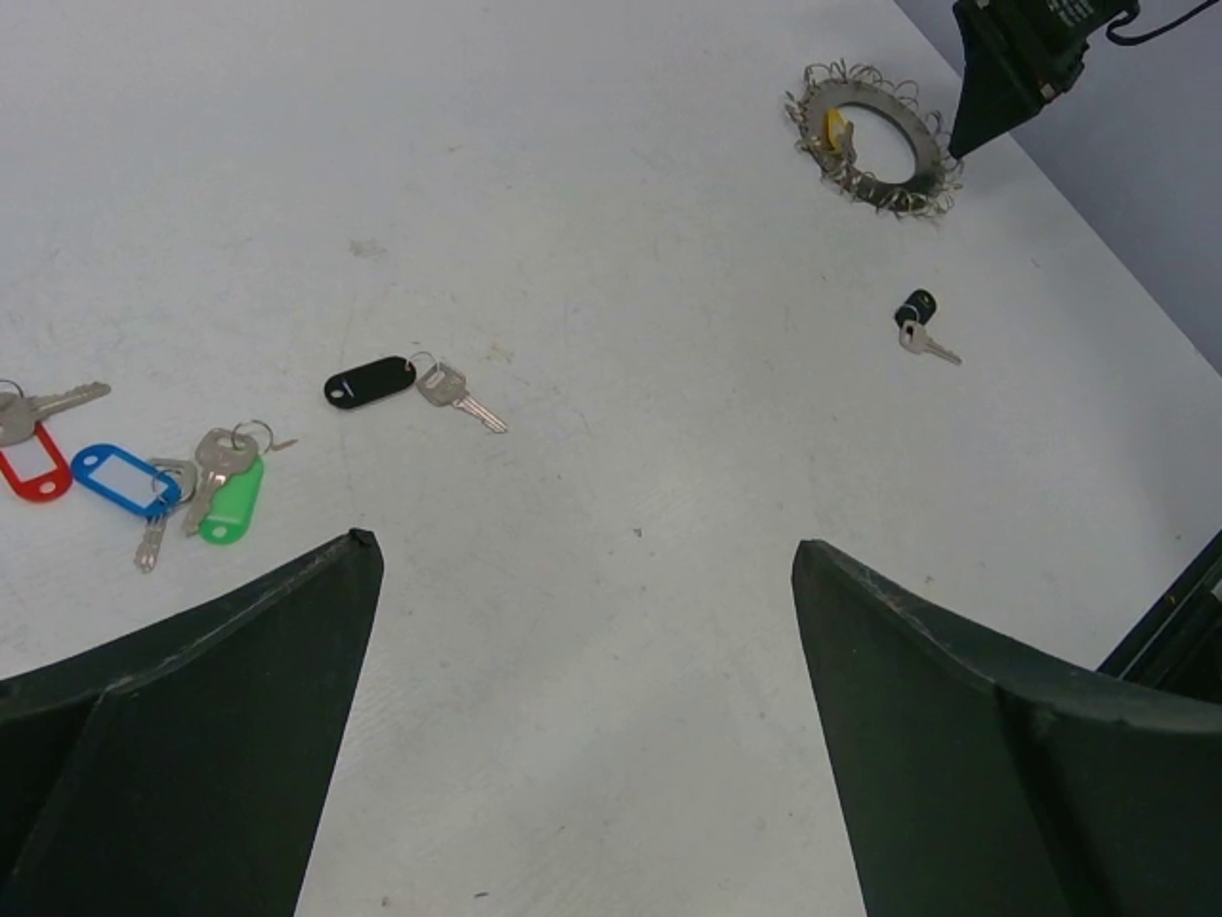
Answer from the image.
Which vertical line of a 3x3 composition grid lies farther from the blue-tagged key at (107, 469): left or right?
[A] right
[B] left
A

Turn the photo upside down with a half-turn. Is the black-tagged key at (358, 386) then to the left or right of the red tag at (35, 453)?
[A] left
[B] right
A

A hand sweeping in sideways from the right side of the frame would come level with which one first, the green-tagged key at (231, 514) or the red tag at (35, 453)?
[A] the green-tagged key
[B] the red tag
A

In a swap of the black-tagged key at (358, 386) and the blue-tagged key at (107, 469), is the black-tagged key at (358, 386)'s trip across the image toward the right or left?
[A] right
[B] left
B

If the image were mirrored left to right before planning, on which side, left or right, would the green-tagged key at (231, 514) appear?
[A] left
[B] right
B

